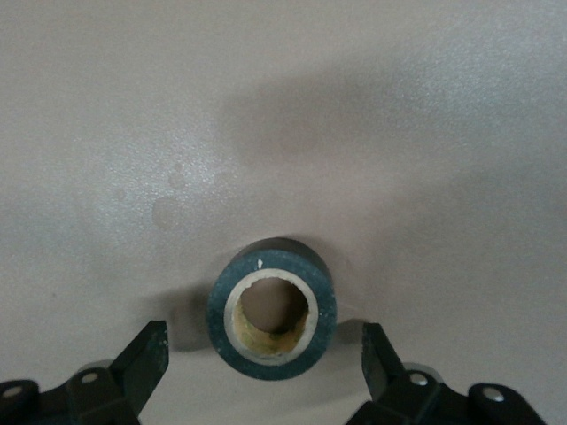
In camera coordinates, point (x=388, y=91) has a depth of 12.8 cm.
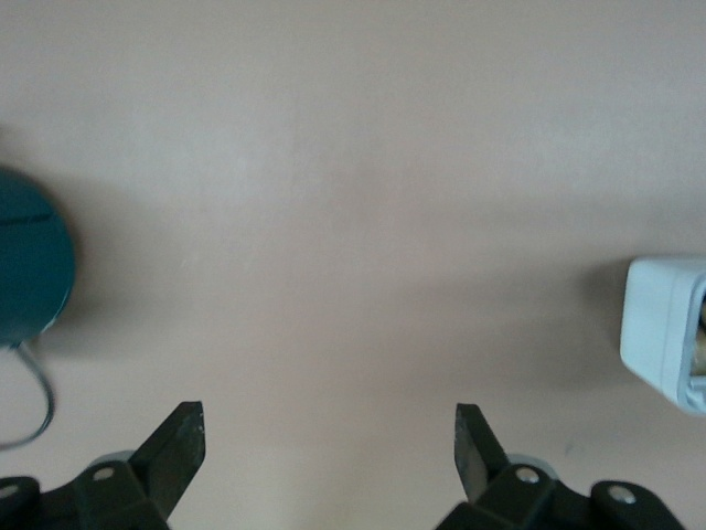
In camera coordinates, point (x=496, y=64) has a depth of 48.7 cm.
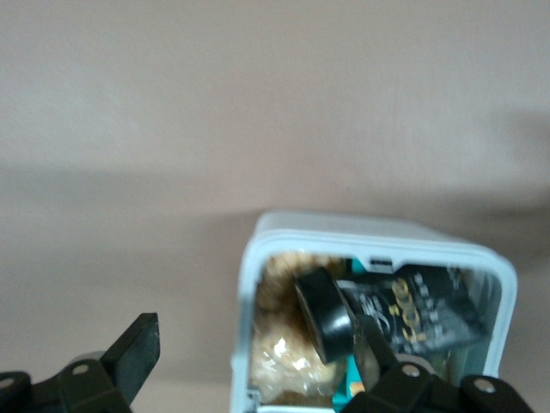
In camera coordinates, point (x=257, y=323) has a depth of 21.0 cm.
